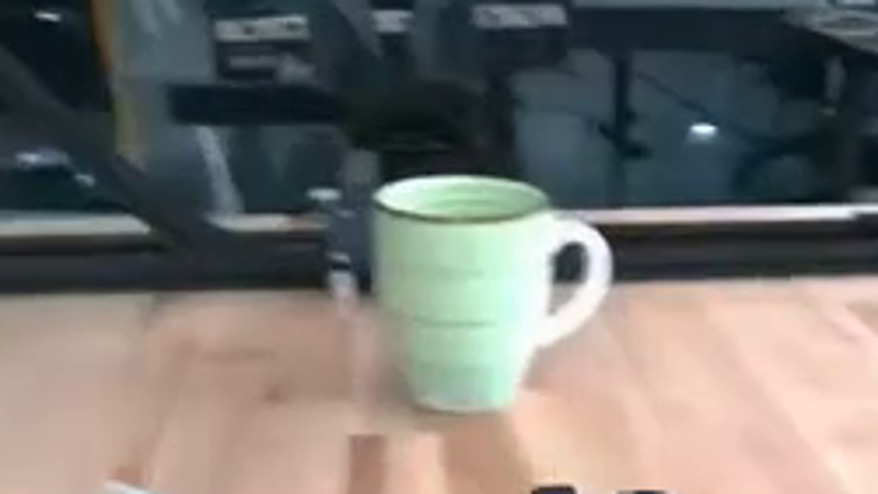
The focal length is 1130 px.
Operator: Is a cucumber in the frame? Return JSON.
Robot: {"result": false}
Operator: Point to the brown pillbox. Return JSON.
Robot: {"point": null}
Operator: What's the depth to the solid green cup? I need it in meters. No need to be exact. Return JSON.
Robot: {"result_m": 0.54}
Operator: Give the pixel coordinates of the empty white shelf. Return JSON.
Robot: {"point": null}
